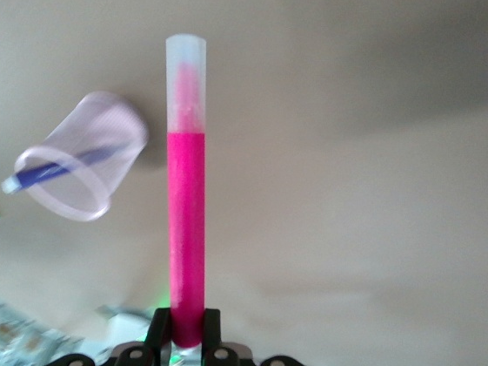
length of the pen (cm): 12.5
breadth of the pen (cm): 1.5
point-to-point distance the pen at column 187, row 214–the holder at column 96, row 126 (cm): 22.2
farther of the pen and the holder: holder
